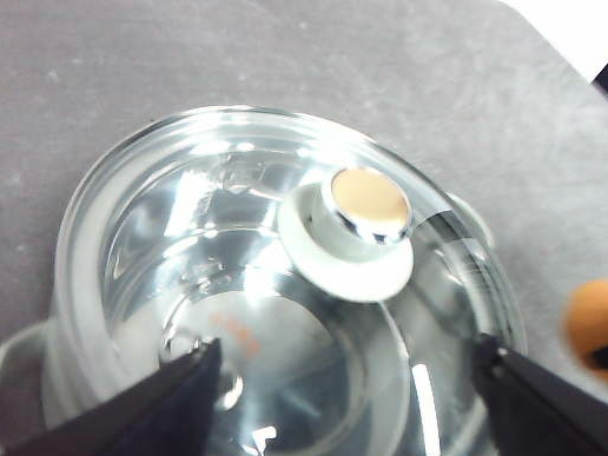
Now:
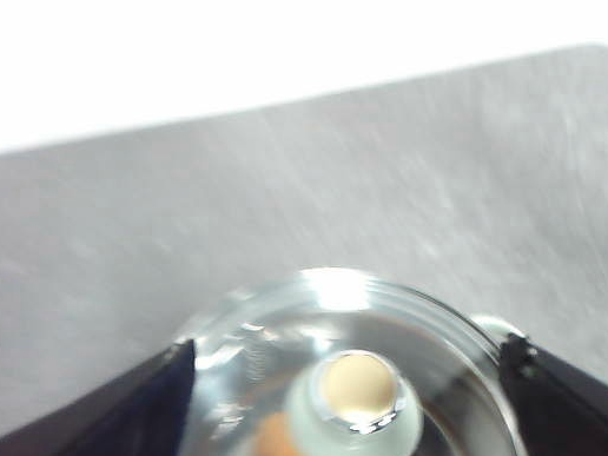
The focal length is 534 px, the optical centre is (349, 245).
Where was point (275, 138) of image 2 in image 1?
out of view
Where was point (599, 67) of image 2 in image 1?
[505, 22]
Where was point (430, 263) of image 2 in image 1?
hidden
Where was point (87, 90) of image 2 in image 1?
out of view
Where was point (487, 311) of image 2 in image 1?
hidden
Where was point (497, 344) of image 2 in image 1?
[458, 211]
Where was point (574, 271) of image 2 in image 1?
[480, 191]
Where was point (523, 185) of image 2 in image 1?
[439, 107]
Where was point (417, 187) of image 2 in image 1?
[342, 85]
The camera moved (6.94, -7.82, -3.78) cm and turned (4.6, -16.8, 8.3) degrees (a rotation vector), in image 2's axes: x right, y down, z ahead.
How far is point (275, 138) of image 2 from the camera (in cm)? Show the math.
Same point in image 1: out of view, so can't triangulate
Estimated depth ≈ 70.8 cm
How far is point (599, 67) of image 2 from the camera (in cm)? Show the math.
Same point in image 1: (505, 22)
Lens distortion: small
With the camera's turn undone = (505, 22) rotated by (-4.6, 16.8, -8.3) degrees = (650, 12)
Disparity in y = 12 − 67 = -55 px
Pixels from centre = 12 − 245 = -233 px
Depth = (focal length × move down − pixels from centre × move ahead) ÷ disparity = (534 × (-7.82) − (-233) × (-3.78)) ÷ (-55) = (-4175.88 − 880.74) ÷ (-55) = -5056.62 ÷ (-55) = 91.9 cm
